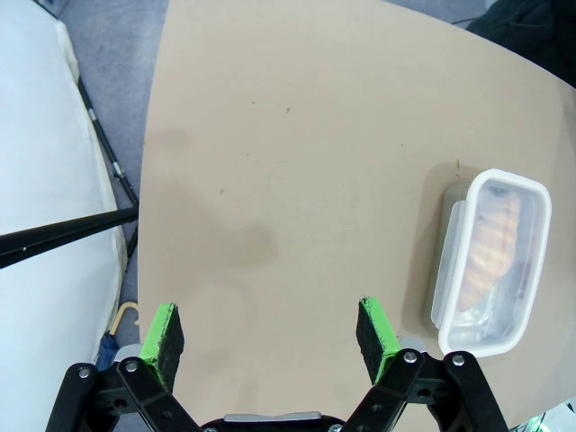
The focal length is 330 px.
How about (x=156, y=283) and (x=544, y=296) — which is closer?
(x=156, y=283)

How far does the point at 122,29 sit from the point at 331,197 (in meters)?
1.29

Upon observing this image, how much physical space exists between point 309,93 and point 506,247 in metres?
0.27

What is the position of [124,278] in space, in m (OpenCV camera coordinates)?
(-0.613, 0.217, 1.110)

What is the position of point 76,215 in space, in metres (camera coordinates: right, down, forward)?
(-0.620, -0.015, 0.823)

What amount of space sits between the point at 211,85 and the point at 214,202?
0.360 ft

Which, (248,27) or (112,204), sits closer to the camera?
(248,27)

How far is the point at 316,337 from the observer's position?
0.32 m

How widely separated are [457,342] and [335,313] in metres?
0.15

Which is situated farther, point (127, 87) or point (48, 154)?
point (127, 87)

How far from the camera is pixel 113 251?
3.307 feet

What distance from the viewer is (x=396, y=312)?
0.33 m

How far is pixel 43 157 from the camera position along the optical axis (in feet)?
2.38

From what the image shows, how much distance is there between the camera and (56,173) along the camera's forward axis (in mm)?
774

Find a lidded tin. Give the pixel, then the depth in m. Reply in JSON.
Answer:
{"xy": [490, 261], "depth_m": 0.309}

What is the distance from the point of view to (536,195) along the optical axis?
0.27 meters

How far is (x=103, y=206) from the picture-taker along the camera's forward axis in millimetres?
991

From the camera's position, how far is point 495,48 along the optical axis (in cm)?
31.1
